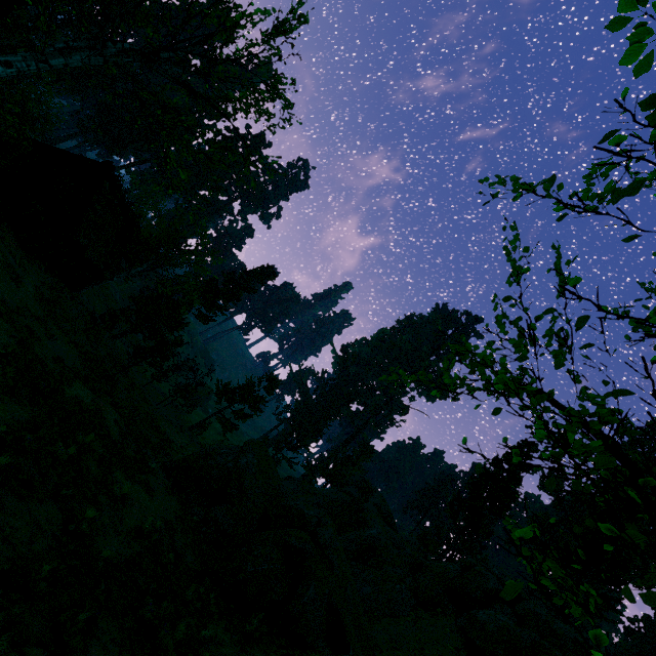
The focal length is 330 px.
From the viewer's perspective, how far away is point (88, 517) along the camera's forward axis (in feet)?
25.0

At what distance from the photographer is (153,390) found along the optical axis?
49281mm

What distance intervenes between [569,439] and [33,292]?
86.2ft

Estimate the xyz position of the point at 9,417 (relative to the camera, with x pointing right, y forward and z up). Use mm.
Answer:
(-7838, 8078, -2209)

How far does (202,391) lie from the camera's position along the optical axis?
2655 inches

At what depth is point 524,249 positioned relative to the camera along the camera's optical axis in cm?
337

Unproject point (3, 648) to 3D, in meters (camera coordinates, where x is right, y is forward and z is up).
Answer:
(-4.01, 4.05, -3.96)

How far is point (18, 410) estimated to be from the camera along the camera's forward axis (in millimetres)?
8688

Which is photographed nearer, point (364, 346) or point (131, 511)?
point (131, 511)

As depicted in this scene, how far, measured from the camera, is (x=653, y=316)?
2650mm

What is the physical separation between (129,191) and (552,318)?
81565mm

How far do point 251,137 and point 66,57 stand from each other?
69.8 metres

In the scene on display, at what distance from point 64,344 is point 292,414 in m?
56.8

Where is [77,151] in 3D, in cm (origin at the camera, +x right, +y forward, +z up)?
(-6093, 7975, 4299)

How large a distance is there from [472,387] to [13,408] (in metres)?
11.1

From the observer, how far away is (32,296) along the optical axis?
19203 millimetres

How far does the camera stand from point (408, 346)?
66.4 m

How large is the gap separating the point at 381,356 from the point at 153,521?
6314 cm
